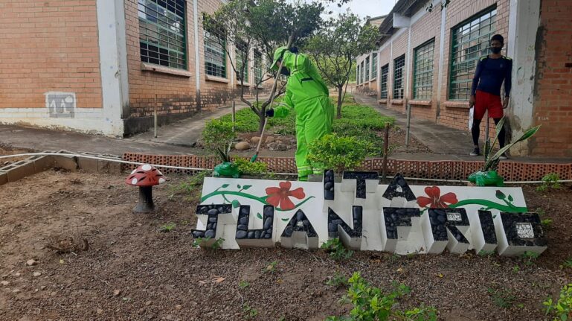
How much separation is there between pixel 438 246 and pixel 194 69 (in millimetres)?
9933

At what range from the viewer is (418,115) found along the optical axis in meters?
12.7

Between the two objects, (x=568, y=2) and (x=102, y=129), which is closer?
(x=568, y=2)

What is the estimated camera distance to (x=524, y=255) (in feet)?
9.02

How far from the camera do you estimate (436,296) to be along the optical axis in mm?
2332

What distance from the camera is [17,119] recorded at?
306 inches

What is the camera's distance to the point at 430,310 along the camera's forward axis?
76.1 inches

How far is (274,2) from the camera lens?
7.58 metres

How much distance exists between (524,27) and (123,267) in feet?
19.9

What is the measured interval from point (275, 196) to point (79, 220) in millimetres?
1816

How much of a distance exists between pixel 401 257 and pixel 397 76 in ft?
49.5

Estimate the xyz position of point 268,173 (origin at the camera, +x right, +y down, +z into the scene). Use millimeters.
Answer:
(-191, 149, 4508)

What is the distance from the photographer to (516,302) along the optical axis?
225cm

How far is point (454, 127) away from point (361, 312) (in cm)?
857

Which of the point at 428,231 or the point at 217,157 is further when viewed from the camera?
the point at 217,157

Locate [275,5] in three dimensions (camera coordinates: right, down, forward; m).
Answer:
(-0.20, -2.91, 7.60)

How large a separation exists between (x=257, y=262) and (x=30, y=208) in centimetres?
247

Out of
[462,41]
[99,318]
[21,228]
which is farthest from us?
[462,41]

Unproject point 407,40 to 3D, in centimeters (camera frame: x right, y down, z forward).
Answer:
(430, -422, 1427)

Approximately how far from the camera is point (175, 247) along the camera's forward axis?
3.07 metres

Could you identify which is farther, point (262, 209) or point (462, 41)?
point (462, 41)

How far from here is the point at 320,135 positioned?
4.20 metres

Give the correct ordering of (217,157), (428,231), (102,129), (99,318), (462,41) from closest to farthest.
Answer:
1. (99,318)
2. (428,231)
3. (217,157)
4. (102,129)
5. (462,41)
